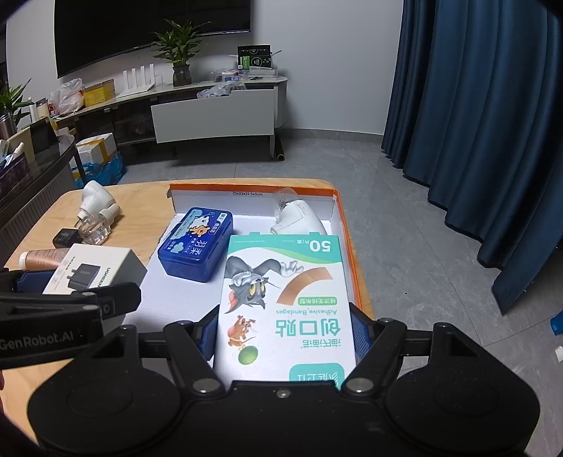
Which is the more distant of the surface at (365, 116) and the surface at (240, 315)?
It would be the surface at (365, 116).
Is the surface at (393, 412) at a shallower depth than the surface at (182, 151)? Reply YES or NO.
YES.
Guess how far the surface at (350, 42) is from the lens. Roughly is fine.
Maybe 47 inches.
How far is the surface at (240, 315) located from the surface at (365, 116)? Roughly is fine.
Best guess: 70 inches.
Using depth, how far is the surface at (78, 279) from the surface at (393, 412)? Roughly is fine.
Approximately 7 inches.
Camera-wise, the surface at (78, 279) or the surface at (131, 417), which is closer?
Going with the surface at (131, 417).
distance the surface at (131, 417) and the surface at (182, 151)
Roughly is fine.
The distance is about 66 inches.
